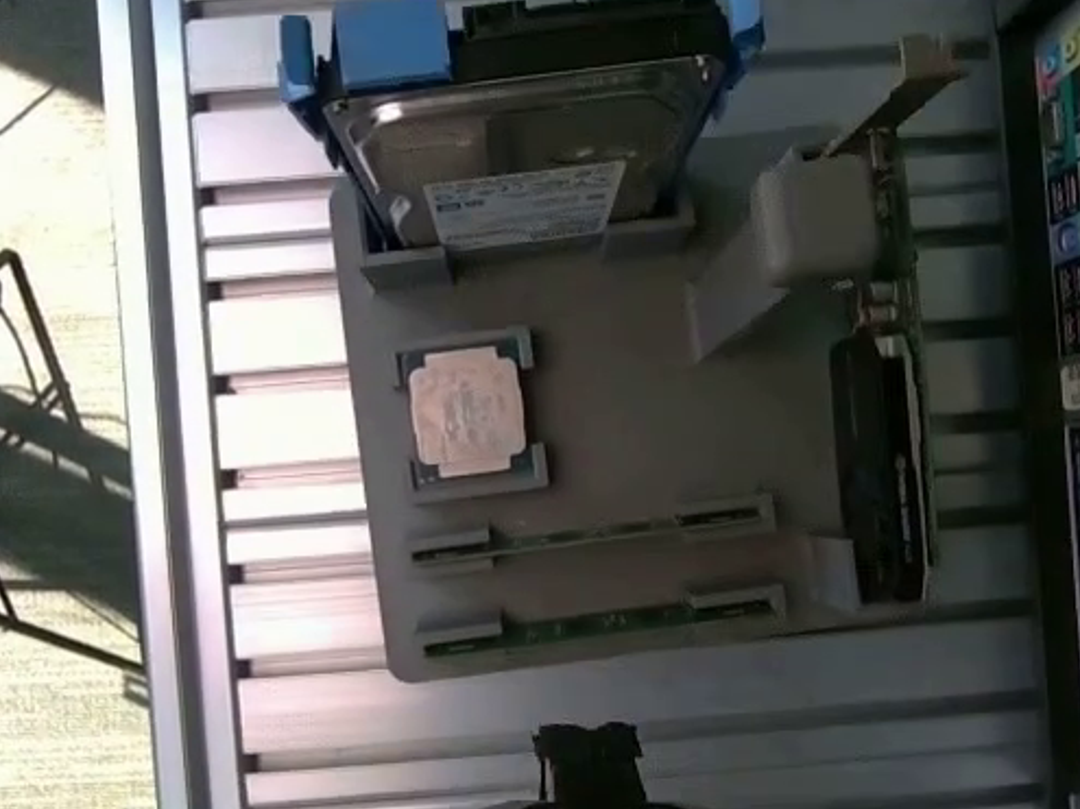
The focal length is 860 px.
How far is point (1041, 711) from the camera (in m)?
0.36
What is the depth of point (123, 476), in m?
1.18
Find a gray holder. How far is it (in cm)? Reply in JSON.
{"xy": [651, 413], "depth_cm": 35.2}
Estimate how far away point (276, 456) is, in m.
0.36
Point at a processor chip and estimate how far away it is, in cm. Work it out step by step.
Pixel: (459, 408)
Endpoints: (458, 349), (476, 474)
Apparent size = sqrt((476 - 458)^2 + (474 - 349)^2) = 126 px
Real size: about 5.0 cm
Distance from the camera = focal length * real size / apparent size = 860 * 5.0 / 126 = 34.1 cm
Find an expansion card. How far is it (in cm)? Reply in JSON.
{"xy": [880, 448], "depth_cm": 28.9}
